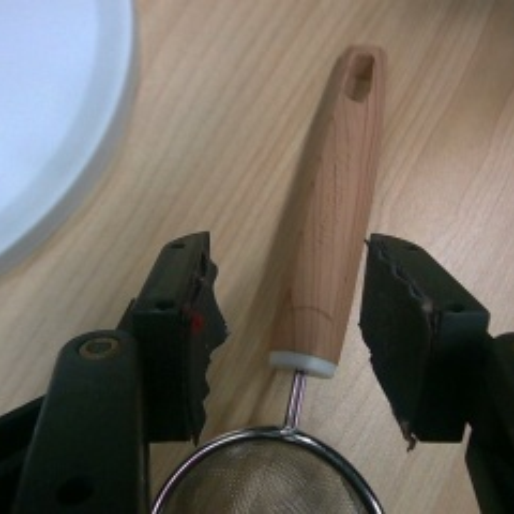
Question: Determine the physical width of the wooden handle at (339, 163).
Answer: Looks like 2 cm.

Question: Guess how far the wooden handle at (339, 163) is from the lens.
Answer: About 15 cm.

